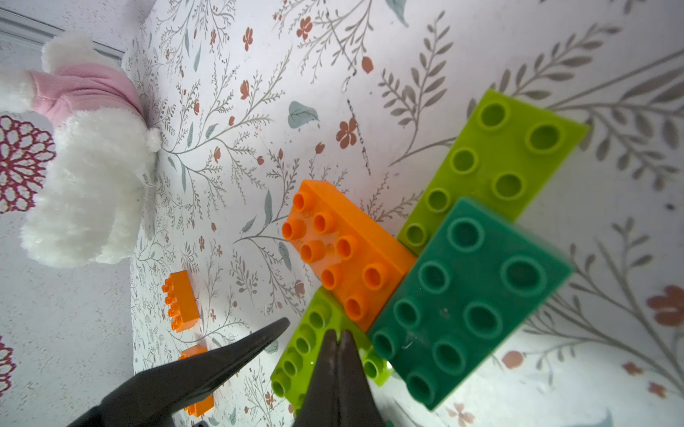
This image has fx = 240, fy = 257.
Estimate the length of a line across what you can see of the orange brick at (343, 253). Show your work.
Real size ~ 5.6 cm
Opposite edges: (291, 210), (391, 294)
Apparent size = sqrt((391 - 291)**2 + (294 - 210)**2) = 131 px
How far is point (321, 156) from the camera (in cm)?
16.2
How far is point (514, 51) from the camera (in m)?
0.095
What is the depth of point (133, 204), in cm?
36.2
